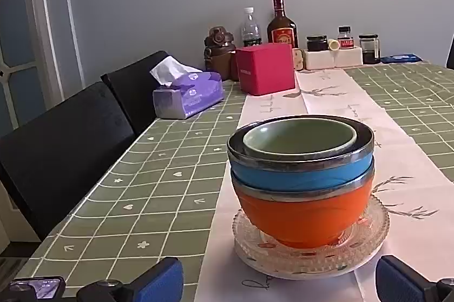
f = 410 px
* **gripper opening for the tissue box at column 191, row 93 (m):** 0.092
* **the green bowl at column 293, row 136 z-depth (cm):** 38.0
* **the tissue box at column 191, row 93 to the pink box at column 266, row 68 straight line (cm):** 21.9
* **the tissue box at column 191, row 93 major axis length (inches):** 7.0
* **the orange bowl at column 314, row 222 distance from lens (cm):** 33.0
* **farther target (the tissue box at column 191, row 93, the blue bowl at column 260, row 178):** tissue box
